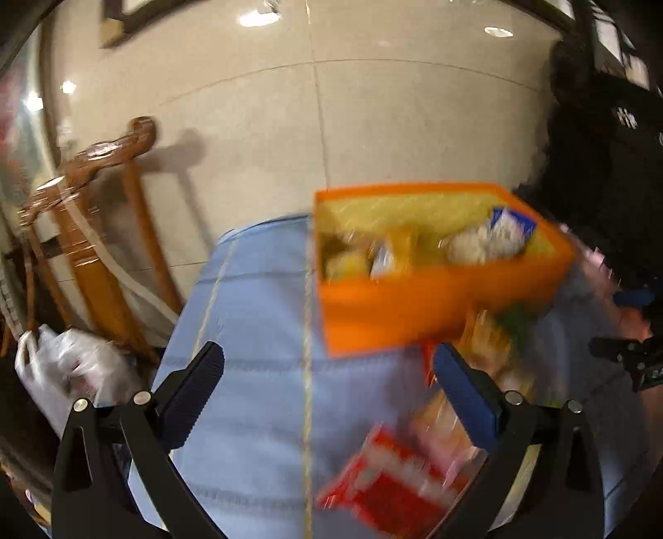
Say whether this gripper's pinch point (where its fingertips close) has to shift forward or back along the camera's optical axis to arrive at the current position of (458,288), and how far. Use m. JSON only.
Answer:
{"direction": "forward", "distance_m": 0.077}

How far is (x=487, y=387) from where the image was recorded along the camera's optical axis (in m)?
0.066

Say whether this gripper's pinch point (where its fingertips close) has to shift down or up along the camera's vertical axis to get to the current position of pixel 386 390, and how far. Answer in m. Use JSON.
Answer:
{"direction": "down", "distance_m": 0.083}

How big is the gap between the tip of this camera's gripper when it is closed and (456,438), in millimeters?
134

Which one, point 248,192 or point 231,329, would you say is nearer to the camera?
point 231,329

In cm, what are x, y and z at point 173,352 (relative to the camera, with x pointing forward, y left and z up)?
(29.7, 21.5, -10.8)

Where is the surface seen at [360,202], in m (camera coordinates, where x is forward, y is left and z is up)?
(0.373, -0.049, 0.109)

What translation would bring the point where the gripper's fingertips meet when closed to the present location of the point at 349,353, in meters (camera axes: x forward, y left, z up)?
(0.146, -0.025, -0.054)

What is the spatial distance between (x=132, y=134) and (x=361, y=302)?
401mm

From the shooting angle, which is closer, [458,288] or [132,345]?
[458,288]

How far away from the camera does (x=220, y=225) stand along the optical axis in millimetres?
513

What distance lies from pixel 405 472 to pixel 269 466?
0.123 m

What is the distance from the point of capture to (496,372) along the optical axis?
19.6 cm

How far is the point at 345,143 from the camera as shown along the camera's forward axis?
406mm

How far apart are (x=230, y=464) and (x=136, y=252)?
2.028 ft

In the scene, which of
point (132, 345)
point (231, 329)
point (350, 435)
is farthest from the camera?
point (132, 345)

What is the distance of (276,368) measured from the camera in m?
0.272

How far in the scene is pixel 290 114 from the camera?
14.66 inches

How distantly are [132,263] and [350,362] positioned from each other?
674mm

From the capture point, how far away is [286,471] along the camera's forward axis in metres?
0.181

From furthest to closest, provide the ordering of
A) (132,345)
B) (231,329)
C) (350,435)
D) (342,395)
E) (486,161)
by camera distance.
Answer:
(132,345), (486,161), (231,329), (342,395), (350,435)

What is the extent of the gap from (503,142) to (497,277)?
370 mm

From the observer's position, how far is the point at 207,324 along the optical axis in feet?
1.094

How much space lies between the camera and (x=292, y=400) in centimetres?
24.1

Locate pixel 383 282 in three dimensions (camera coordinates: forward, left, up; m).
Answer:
(0.197, -0.043, -0.006)

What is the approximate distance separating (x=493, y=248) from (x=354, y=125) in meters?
0.299

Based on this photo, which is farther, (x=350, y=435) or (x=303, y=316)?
(x=303, y=316)
